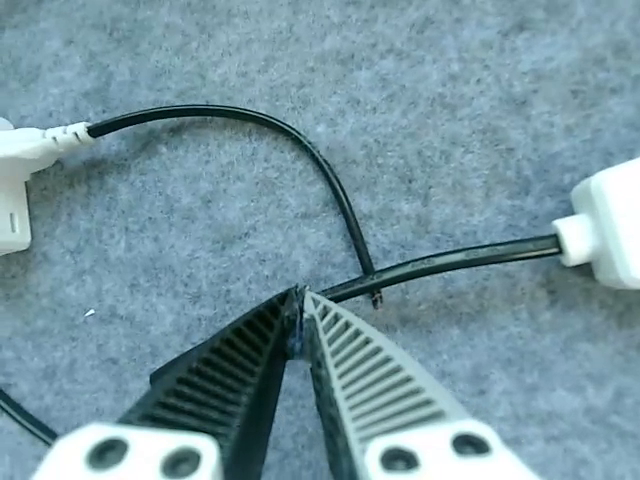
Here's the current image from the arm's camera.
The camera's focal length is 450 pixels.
Relative to the camera, the white plug at pixel (15, 191) sits at a depth of 0.15 meters.
Seen from the camera, pixel (407, 281) lies at a depth of 0.13 meters.
The actual distance between the white plug at pixel (15, 191) and pixel (474, 250) is close to 0.15 meters.
In this image, the depth of pixel (474, 250) is roughly 0.11 meters.
